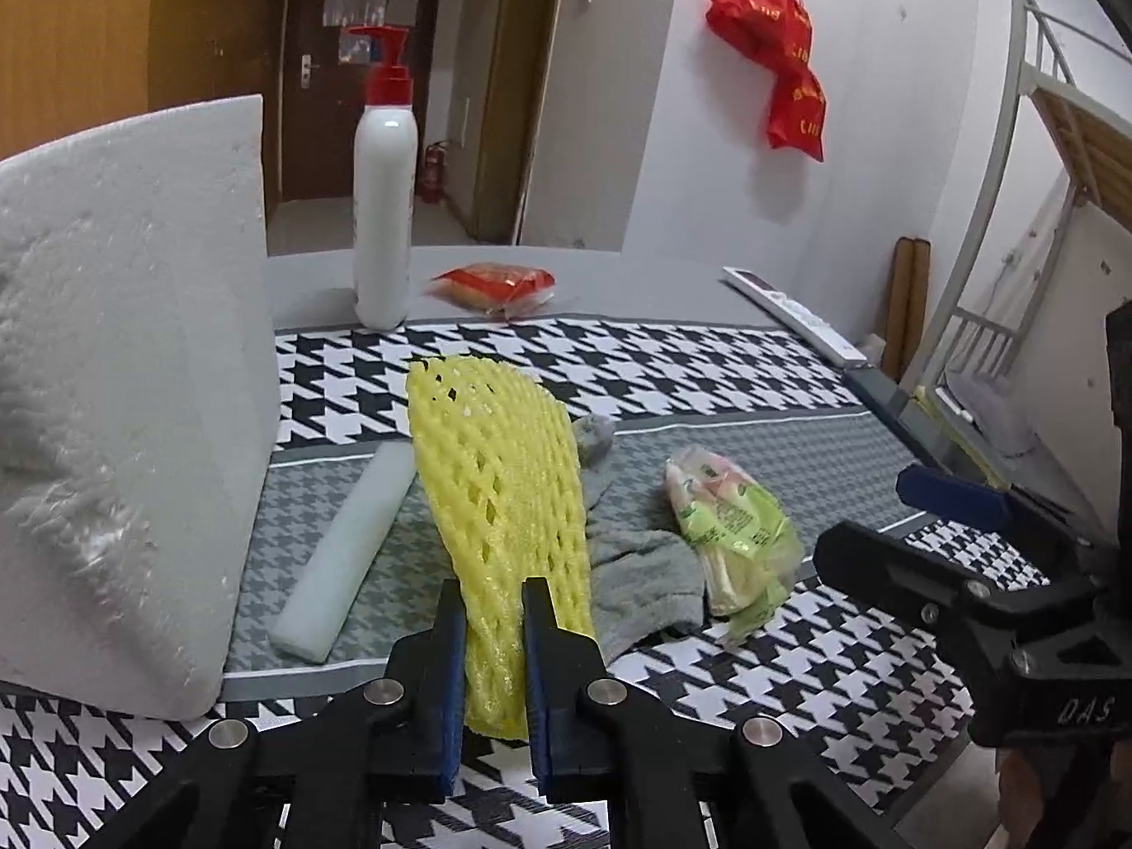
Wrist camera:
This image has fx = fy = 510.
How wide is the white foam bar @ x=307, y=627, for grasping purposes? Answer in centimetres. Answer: 2.1 cm
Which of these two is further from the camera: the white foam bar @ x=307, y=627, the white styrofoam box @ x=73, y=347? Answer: the white foam bar
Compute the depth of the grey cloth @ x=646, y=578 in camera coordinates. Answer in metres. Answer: 0.181 m
